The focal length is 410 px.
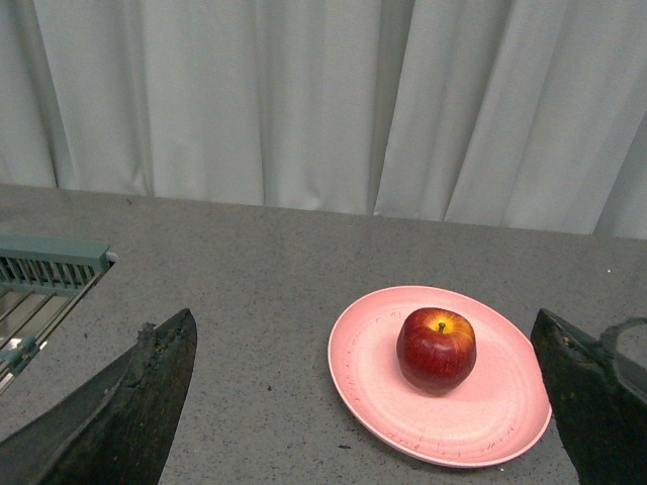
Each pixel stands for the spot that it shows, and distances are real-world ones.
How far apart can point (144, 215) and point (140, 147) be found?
0.134 m

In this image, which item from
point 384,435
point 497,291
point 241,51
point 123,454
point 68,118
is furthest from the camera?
point 68,118

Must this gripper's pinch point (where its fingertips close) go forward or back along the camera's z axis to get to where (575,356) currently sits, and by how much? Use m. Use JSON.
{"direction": "back", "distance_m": 0.019}

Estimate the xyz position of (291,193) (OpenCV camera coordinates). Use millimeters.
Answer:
(-57, -101, 745)

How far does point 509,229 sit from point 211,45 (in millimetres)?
579

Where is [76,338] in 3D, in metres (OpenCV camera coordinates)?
(-0.284, 0.104, 0.461)

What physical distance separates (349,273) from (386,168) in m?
0.210

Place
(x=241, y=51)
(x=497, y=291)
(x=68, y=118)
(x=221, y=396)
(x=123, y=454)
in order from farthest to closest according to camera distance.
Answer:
(x=68, y=118), (x=241, y=51), (x=497, y=291), (x=221, y=396), (x=123, y=454)

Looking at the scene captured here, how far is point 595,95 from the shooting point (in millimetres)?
587

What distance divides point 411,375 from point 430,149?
1.339 ft

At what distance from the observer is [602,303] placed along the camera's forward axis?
55.8 centimetres

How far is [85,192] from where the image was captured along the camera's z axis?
76.8 centimetres

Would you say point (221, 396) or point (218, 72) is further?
point (218, 72)

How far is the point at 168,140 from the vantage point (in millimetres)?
702

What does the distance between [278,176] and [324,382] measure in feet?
1.375

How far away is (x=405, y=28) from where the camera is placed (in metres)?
0.585

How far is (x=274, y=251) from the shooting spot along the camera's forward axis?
2.045 feet

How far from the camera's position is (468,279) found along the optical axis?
0.587 m

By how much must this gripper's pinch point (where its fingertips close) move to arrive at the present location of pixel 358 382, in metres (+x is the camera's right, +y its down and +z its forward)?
(0.026, 0.118, 0.309)

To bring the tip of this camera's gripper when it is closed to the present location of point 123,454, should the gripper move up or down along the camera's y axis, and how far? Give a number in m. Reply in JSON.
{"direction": "down", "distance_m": 0.017}

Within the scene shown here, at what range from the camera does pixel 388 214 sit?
2.414ft

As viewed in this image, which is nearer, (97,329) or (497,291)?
(97,329)

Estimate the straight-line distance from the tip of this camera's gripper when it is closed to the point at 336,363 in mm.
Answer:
329

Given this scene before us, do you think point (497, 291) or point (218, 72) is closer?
point (497, 291)

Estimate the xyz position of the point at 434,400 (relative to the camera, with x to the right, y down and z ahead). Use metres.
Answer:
(0.111, 0.152, 0.402)

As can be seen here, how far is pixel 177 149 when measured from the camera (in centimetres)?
70.9

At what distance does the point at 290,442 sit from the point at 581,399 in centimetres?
32.8
